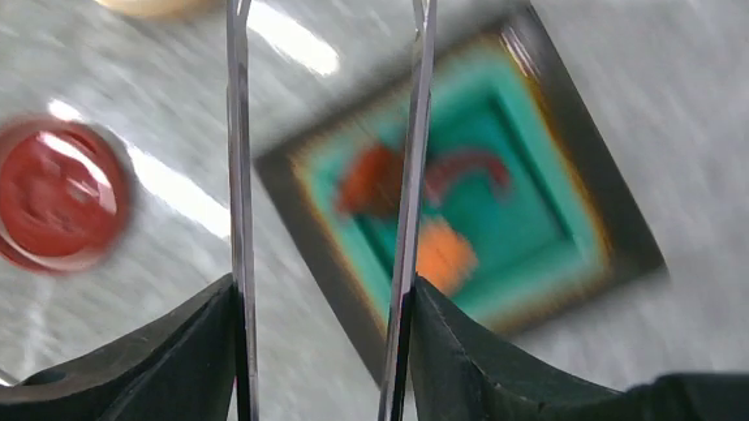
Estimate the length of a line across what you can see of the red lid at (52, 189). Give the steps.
Physical span: about 11.5 cm
Edge pixels: (52, 117), (52, 270)
Span in the image = 270 - 117 = 153 px
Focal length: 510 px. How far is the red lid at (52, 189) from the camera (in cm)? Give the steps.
Distance = focal length * physical span / span in the image = 510 * 11.5 / 153 = 38.3 cm
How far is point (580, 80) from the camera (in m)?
0.342
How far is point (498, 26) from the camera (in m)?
0.322
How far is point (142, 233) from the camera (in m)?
0.387
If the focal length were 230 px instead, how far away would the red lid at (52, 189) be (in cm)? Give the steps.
Distance = focal length * physical span / span in the image = 230 * 11.5 / 153 = 17.3 cm
